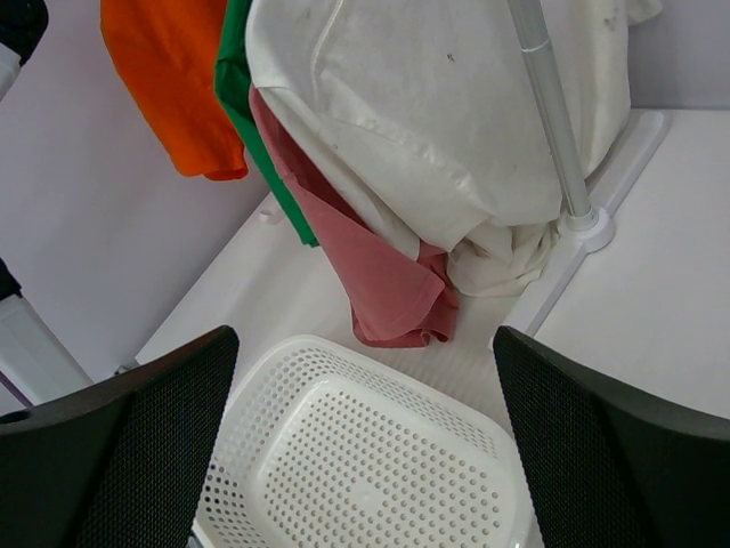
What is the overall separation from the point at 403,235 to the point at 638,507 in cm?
31.0

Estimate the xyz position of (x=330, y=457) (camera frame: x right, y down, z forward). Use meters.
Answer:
(-0.047, 0.212, 0.523)

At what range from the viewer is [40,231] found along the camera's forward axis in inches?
27.21

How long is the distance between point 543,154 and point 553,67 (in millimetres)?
87

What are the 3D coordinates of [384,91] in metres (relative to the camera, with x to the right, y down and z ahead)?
(0.010, -0.124, 0.299)

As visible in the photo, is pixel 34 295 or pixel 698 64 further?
pixel 34 295

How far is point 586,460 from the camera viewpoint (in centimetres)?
8.6

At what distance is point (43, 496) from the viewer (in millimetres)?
63

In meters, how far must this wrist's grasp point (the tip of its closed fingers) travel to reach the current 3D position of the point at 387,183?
0.196

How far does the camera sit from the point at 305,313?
0.685 metres

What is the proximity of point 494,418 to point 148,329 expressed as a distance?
0.689 m

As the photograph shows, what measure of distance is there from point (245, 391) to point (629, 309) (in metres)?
0.439

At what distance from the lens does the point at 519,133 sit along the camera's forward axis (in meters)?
0.403

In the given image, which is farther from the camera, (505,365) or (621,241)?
(621,241)

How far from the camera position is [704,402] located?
383mm

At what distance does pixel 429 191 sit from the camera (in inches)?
13.34

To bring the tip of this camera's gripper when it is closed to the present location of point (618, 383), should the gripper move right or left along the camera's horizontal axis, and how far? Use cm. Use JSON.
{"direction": "right", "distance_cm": 5.5}

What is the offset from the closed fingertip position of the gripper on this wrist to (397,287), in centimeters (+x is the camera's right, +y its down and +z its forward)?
(2.4, -0.8, 22.8)

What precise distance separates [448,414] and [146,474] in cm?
36.8

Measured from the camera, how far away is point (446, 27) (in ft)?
1.048

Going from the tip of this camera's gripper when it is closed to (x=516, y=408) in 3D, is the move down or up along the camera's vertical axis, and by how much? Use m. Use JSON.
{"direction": "down", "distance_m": 0.021}

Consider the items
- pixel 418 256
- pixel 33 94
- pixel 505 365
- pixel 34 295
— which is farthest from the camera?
pixel 34 295

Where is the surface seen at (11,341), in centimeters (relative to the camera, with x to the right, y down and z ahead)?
(-35.9, 6.5, 44.2)

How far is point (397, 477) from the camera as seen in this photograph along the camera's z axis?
471 mm

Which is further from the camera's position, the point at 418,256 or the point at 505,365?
the point at 418,256

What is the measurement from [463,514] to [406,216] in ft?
0.947

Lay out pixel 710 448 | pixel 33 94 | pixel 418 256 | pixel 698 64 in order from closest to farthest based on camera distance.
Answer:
pixel 710 448 < pixel 418 256 < pixel 698 64 < pixel 33 94
